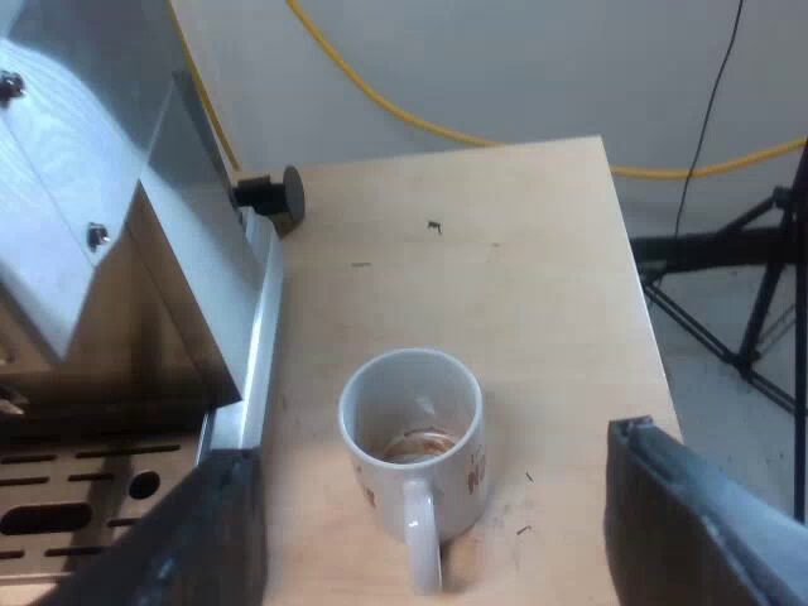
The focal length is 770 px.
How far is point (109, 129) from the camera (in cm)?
35.2
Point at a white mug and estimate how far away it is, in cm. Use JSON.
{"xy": [410, 407], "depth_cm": 48.5}
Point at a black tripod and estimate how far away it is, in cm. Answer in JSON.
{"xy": [736, 245], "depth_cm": 153.6}
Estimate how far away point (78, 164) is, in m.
0.321
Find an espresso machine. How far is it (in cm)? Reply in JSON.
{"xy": [142, 264], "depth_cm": 40.8}
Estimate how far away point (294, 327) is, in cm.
60.2
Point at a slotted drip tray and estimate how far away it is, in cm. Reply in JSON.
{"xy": [80, 485], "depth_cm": 46.4}
